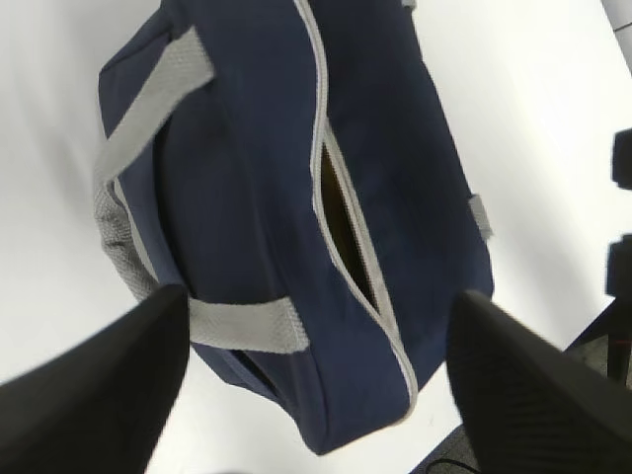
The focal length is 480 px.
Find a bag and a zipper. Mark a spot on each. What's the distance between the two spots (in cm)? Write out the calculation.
Bag: pixel (279, 173), depth ≈ 16.7 cm
Zipper: pixel (382, 315), depth ≈ 19.8 cm
Gap across the image ≈ 6.8 cm
Depth gap = 19.8 - 16.7 = 3.1 cm
Total distance = sqrt(gap across the image^2 + depth gap^2) = sqrt(6.8^2 + 3.1^2) = 7.5 cm
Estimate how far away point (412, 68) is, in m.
0.205
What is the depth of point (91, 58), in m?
0.346
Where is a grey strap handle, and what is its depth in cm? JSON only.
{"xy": [267, 326], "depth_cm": 17.0}
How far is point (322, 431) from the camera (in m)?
0.184
